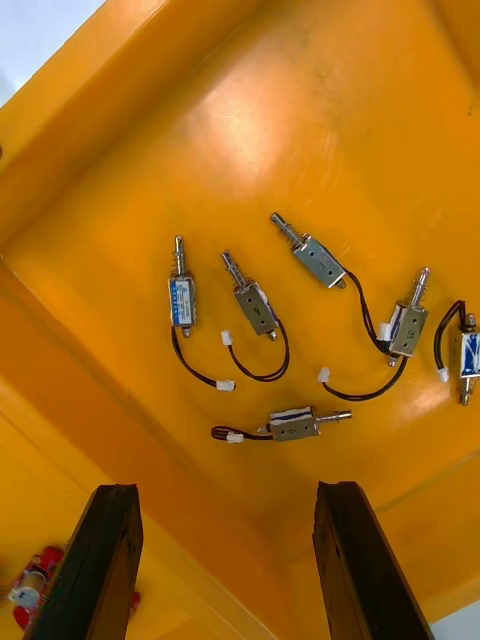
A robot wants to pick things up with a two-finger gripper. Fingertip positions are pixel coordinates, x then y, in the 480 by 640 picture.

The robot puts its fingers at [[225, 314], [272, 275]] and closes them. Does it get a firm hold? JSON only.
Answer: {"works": true}

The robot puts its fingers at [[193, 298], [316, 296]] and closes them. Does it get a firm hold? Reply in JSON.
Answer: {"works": false, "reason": "blocked"}

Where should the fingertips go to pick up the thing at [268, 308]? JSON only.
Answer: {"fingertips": [[219, 304], [275, 274]]}

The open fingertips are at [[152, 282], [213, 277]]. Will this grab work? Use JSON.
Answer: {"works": true}

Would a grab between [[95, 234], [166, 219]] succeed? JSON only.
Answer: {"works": false, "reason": "misses"}

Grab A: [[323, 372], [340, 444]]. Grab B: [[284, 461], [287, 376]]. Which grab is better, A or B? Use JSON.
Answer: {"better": "B", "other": "blocked"}

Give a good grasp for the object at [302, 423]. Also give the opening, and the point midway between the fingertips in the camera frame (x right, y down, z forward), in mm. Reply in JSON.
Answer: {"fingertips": [[305, 392], [314, 438]], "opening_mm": 35, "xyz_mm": [52, 70, 258]}

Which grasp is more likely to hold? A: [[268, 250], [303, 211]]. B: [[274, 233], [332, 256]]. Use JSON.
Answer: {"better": "A", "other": "too_narrow"}

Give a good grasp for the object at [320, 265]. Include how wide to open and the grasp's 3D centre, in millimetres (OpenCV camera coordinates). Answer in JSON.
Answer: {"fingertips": [[280, 267], [328, 222]], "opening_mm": 37, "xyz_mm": [42, -37, 227]}

